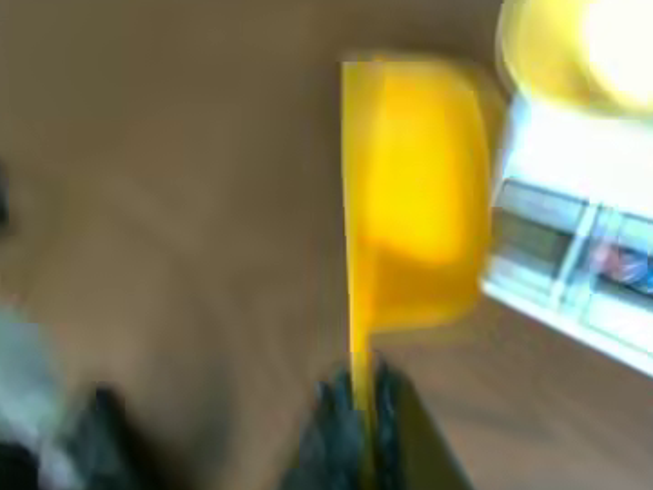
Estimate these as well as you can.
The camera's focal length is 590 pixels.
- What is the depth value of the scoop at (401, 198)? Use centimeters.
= 10.2
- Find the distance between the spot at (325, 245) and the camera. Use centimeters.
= 44.7
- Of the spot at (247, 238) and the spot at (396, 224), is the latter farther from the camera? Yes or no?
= No.
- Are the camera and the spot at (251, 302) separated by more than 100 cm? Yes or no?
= No.
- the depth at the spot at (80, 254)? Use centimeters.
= 81.6
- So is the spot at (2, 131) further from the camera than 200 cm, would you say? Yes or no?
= No.
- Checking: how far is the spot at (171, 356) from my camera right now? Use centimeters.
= 55.0
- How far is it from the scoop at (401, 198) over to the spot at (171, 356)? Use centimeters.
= 48.6
